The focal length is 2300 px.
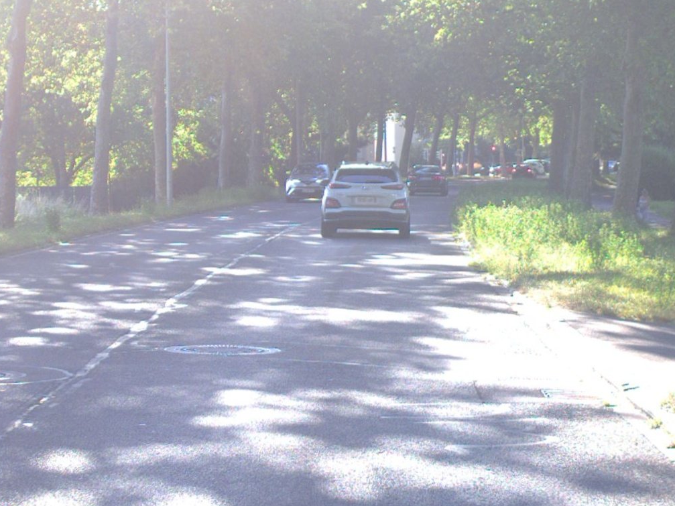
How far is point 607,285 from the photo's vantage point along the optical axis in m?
25.5

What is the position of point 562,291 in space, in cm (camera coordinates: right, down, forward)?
(246, 42, 2505)

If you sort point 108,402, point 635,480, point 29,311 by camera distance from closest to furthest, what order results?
point 635,480, point 108,402, point 29,311

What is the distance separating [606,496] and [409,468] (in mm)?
1367

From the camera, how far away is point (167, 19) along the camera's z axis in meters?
72.9

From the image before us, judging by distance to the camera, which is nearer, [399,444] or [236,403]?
[399,444]

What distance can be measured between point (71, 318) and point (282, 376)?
21.0ft

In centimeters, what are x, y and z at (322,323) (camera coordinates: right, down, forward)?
(-15, 66, 2178)

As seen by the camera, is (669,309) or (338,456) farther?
(669,309)

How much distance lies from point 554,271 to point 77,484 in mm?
18374

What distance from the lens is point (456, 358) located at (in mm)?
18109

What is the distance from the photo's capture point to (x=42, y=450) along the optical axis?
1220cm

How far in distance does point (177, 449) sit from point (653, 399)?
387 centimetres

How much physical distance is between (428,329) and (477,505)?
10.5 meters

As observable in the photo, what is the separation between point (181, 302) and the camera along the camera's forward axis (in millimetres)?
24886

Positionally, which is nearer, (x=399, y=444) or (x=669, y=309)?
(x=399, y=444)

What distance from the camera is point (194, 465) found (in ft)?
38.4

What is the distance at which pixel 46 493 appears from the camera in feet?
35.2

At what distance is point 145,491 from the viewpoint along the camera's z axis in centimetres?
1075

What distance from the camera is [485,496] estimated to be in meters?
10.7

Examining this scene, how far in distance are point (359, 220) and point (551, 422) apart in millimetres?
32073

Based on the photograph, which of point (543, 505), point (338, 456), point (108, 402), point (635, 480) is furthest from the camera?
point (108, 402)

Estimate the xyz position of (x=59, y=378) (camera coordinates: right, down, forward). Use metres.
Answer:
(-1.98, 0.89, 16.36)
